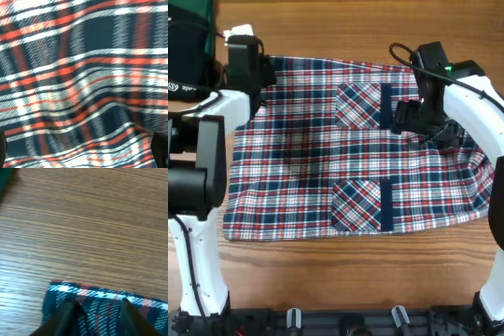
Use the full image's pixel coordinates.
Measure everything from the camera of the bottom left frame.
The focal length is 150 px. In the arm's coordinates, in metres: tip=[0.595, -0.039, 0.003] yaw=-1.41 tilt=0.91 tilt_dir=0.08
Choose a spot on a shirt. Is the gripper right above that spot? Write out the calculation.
Shirt: pixel (159, 310)
Spot straight below the gripper: (96, 307)
Offset right in the picture ~ 0.044 m
Offset up in the picture ~ -0.001 m
Picture right, in the arm's axes = (cos(yaw), sin(yaw)) = (cos(-1.41), sin(-1.41)) = (0.160, -0.987)
Picture up, in the arm's axes = (-sin(yaw), cos(yaw)) = (0.987, 0.160)
Move = offset right * picture right + offset up * picture up = 0.044 * (0.160, -0.987) + (-0.001) * (0.987, 0.160) = (0.006, -0.044) m
Target = tip + move = (0.595, -0.039) + (0.006, -0.044) = (0.601, -0.083) m
Distance to move = sqrt(0.006**2 + (-0.044)**2) = 0.044 m
Lined up (within 0.02 m)? 0.044 >= 0.02, so no
